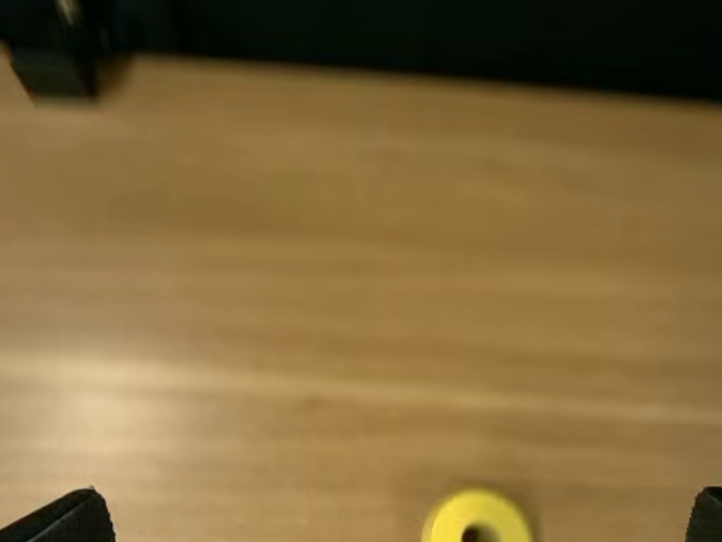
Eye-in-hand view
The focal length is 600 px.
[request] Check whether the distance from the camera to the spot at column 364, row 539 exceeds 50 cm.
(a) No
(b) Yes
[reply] (a) No
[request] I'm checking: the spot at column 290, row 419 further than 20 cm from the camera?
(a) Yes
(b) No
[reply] (a) Yes
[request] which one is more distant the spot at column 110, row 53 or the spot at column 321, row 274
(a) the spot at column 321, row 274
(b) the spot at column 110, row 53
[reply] (b) the spot at column 110, row 53
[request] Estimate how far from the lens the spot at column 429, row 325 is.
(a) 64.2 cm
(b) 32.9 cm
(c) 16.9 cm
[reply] (b) 32.9 cm
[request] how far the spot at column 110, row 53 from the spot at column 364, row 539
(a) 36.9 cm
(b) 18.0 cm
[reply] (a) 36.9 cm
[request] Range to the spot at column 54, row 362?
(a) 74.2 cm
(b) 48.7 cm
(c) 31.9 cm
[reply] (c) 31.9 cm
